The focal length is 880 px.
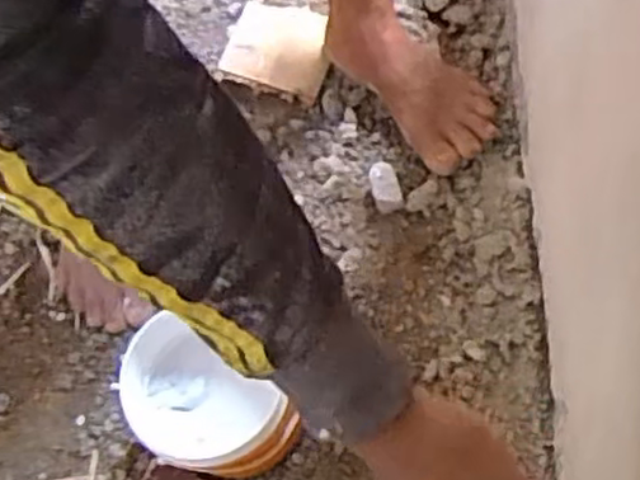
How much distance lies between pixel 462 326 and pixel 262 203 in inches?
21.58

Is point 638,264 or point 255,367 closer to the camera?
point 255,367

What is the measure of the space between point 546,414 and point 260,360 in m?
0.548

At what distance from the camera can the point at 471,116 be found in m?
0.986

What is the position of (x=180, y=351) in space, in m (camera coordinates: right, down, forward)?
(-0.138, 0.112, 0.874)

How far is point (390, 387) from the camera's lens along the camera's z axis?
423mm

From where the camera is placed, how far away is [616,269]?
0.593 meters

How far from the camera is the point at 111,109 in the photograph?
1.172 feet

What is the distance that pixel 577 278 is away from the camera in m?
0.704

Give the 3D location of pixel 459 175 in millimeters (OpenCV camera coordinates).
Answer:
(154, -69, 976)

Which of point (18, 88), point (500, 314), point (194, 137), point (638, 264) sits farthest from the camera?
point (500, 314)

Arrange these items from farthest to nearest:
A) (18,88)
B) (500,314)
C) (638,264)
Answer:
(500,314)
(638,264)
(18,88)

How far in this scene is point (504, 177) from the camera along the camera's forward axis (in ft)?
3.191

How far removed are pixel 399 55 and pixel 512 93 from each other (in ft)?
0.442

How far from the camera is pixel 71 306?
3.280 feet

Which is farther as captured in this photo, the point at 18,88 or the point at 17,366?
the point at 17,366

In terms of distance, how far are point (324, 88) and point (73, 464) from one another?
20.14 inches

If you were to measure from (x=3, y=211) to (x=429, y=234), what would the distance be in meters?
0.497

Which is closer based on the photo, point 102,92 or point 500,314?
point 102,92

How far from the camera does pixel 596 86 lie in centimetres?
65.1

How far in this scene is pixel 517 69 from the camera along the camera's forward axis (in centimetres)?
97.7

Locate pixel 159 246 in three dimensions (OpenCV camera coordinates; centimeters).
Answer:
(-6.7, 0.4, 37.6)

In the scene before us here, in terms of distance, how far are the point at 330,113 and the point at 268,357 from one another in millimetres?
674
